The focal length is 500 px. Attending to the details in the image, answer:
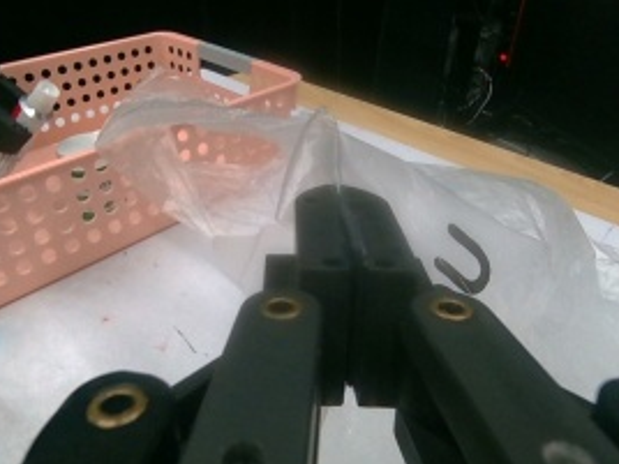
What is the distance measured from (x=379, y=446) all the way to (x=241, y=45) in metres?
1.275

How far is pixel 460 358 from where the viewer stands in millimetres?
62

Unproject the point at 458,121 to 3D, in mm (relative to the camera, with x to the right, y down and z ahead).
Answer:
(553, -413, 1866)

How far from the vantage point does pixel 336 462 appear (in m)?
0.220

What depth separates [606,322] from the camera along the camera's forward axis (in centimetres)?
27.4

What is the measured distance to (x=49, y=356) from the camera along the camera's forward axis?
10.62 inches

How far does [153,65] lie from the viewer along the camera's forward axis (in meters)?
0.519

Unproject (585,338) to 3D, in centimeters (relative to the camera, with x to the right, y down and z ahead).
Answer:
(14.5, 5.6, 26.8)

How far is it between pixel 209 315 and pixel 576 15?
1772mm

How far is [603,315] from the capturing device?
278mm

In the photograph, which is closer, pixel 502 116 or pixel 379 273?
pixel 379 273

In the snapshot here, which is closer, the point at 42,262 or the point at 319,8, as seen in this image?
the point at 42,262

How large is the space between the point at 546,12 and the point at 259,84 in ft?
5.432

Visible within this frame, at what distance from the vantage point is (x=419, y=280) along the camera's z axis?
7.9 centimetres

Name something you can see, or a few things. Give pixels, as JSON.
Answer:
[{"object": "clear plastic bag", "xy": [225, 155]}]

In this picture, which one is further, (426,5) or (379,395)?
(426,5)

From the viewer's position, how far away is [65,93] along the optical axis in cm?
45.8

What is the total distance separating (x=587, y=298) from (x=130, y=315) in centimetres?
26.2
